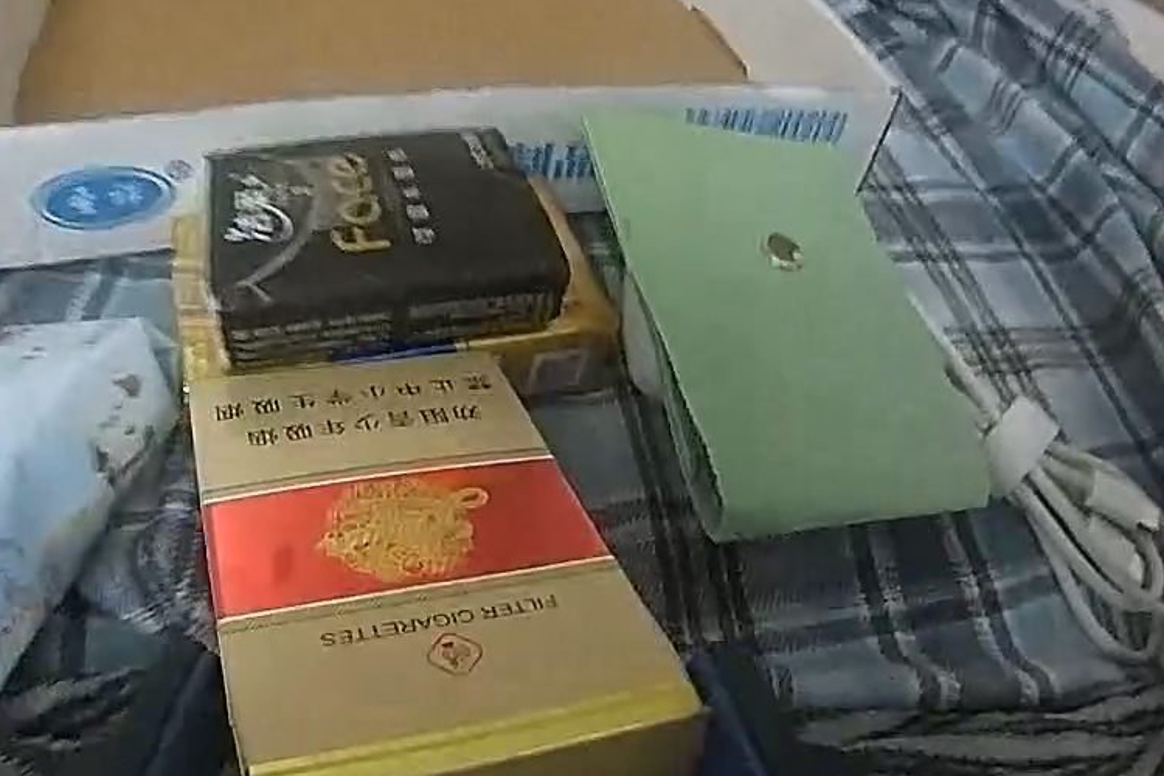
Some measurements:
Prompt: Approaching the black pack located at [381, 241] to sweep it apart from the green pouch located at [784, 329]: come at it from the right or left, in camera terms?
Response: Right

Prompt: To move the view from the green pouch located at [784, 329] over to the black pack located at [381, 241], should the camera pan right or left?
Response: Left

